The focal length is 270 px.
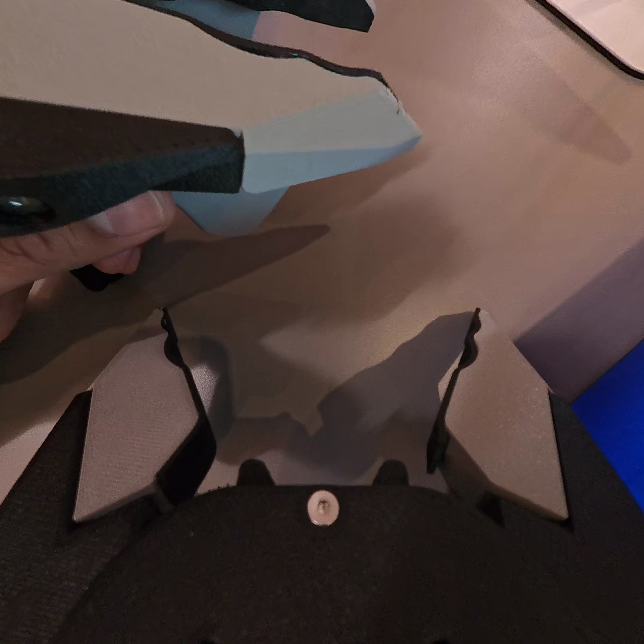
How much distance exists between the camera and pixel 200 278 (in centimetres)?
14.3

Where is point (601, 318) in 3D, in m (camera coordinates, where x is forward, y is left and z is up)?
(0.142, -0.147, 0.002)

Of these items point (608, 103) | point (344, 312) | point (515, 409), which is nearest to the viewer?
point (515, 409)

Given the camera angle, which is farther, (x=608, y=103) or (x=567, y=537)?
(x=608, y=103)

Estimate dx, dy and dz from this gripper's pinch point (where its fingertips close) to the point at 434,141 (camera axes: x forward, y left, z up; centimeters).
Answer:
(0.5, -6.6, 9.2)

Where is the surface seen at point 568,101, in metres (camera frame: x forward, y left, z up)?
(0.163, -0.149, 0.133)

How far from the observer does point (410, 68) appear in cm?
16.6

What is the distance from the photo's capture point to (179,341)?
0.450 feet

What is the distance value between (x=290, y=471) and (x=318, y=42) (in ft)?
0.816

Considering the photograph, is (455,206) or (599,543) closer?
(599,543)

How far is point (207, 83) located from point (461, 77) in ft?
0.621

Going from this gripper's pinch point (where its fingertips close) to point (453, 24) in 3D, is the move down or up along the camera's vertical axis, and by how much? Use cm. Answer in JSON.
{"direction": "up", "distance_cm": 17.5}

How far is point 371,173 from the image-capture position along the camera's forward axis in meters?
0.154

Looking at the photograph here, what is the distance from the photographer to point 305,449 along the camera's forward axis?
0.130 metres

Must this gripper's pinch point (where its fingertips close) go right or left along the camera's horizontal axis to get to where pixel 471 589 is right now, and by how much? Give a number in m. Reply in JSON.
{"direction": "right", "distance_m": 0.023}

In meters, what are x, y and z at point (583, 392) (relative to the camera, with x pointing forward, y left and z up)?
(0.134, -0.130, -0.035)

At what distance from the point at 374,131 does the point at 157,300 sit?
0.128 meters

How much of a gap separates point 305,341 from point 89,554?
102 millimetres

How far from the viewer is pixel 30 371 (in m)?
0.134

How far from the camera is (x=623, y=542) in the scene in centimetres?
4.9

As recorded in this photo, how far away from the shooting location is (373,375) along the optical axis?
13.6 centimetres

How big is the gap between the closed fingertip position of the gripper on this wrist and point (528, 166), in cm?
14.2

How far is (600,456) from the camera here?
0.063 metres

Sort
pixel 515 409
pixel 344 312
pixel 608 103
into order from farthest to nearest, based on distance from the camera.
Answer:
pixel 608 103 → pixel 344 312 → pixel 515 409

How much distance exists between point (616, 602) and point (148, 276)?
0.184 m

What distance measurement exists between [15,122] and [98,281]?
119mm

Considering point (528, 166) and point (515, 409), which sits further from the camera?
point (528, 166)
